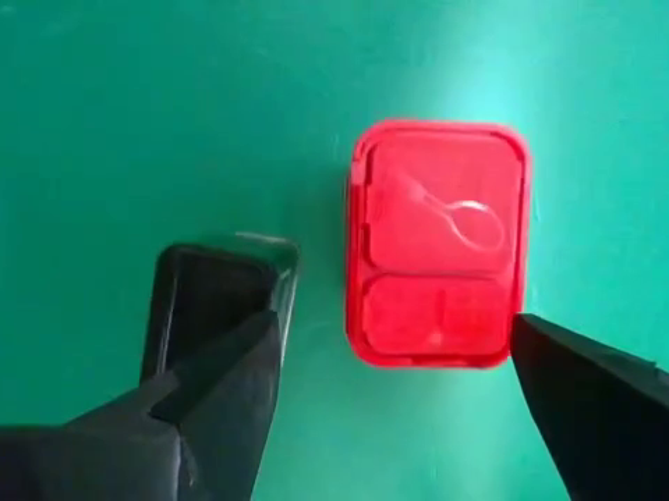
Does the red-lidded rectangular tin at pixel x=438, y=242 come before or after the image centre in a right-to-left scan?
Before
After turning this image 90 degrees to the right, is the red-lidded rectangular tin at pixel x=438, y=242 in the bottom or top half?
Bottom
